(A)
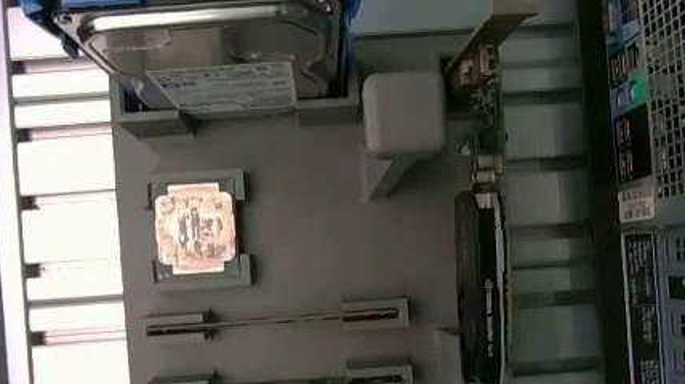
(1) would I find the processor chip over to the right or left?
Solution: left
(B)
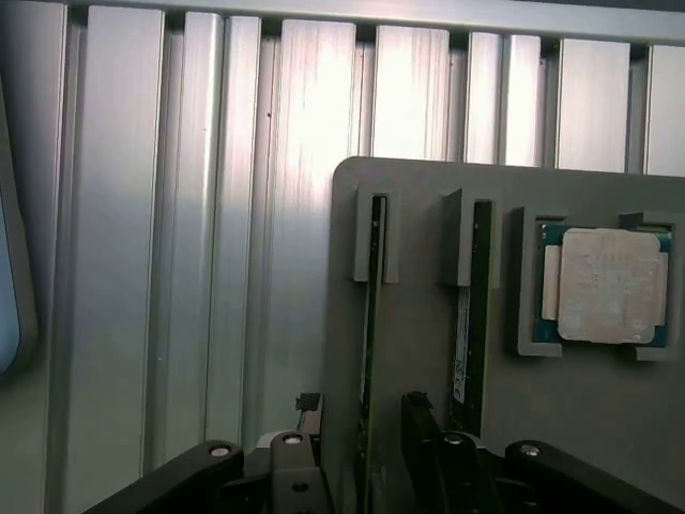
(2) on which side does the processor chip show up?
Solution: right
